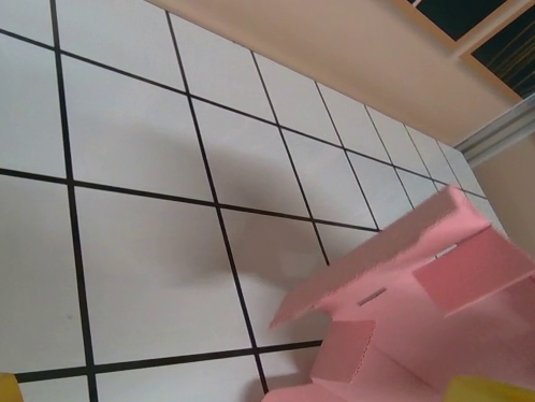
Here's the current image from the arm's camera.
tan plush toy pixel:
no tan plush toy visible
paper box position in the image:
x=389, y=357
